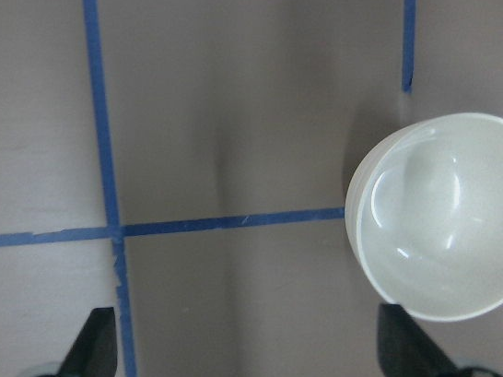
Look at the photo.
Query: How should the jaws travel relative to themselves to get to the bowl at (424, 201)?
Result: Estimate: 16.8cm right, 0.2cm up and 20.1cm forward.
